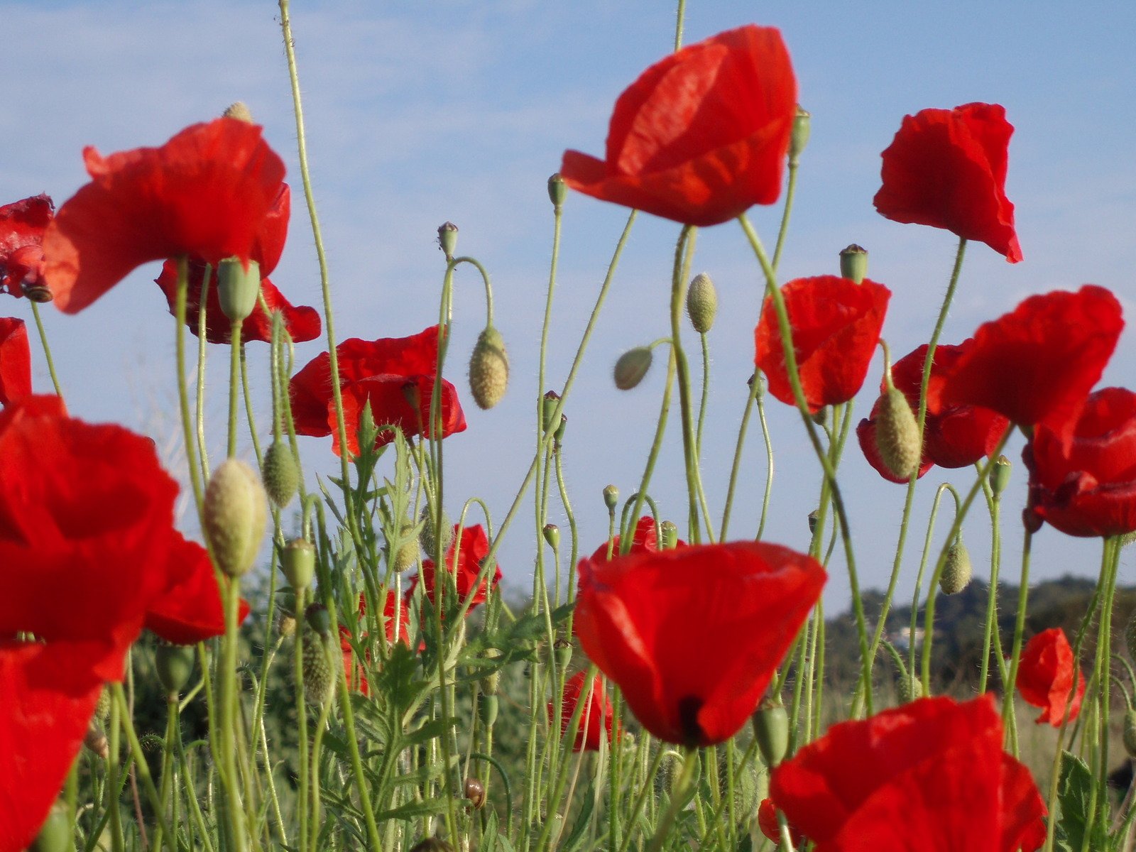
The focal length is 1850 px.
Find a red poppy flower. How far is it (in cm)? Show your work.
Position in the image: (696, 630)
Edges: (593, 660), (823, 585)
Span in the image = sqrt((823 - 593)^2 + (660 - 585)^2) = 242 px
Physical span: about 5.0 cm
Distance = focal length * physical span / span in the image = 1850 * 5.0 / 242 = 38.2 cm
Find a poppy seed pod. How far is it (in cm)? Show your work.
Position in the image: (234, 516)
Edges: (234, 459), (236, 576)
Span in the image = sqrt((236 - 234)^2 + (576 - 459)^2) = 117 px
Physical span: about 2.4 cm
Distance = focal length * physical span / span in the image = 1850 * 2.4 / 117 = 37.9 cm
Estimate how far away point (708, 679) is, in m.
0.384
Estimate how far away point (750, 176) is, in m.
0.391
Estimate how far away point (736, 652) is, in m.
0.381
